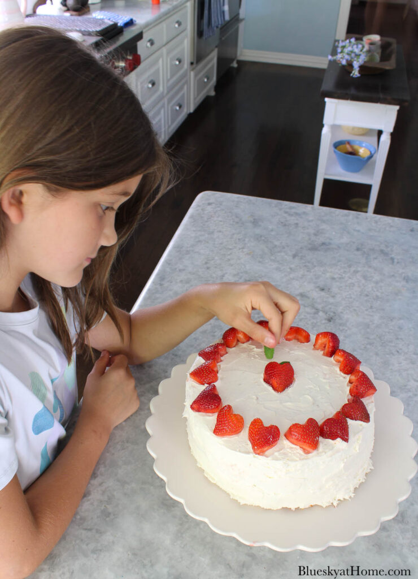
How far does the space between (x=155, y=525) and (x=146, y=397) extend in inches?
10.0

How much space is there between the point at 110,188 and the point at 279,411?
0.42m

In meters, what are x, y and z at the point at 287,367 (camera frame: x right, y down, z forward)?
(0.13, 0.13, 0.86)

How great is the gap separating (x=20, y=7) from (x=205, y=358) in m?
2.25

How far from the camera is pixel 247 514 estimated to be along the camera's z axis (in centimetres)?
75

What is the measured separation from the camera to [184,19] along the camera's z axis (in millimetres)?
3656

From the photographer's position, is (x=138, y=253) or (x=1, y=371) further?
(x=138, y=253)

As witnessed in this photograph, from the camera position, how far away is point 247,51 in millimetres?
5703

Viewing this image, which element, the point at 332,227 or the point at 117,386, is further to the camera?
the point at 332,227

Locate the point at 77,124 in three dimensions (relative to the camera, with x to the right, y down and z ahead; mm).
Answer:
(-159, -198, 632)

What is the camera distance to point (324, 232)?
1.38m

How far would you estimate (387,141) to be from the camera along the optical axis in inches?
99.7

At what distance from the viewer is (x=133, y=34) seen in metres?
2.72

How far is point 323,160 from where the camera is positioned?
2.71m

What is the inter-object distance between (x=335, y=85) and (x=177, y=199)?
3.85ft

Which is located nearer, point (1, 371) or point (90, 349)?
point (1, 371)

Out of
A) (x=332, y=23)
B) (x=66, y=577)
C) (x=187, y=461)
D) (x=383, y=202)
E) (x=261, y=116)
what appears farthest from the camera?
(x=332, y=23)

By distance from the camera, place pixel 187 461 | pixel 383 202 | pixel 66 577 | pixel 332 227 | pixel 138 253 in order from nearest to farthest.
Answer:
pixel 66 577 → pixel 187 461 → pixel 332 227 → pixel 138 253 → pixel 383 202

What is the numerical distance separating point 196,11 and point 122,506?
3.79 meters

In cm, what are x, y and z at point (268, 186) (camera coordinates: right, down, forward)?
(39, -68, 350)

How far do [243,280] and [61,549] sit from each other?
26.8 inches

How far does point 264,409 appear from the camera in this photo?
2.66 feet

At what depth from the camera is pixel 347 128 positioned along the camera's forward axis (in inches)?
114
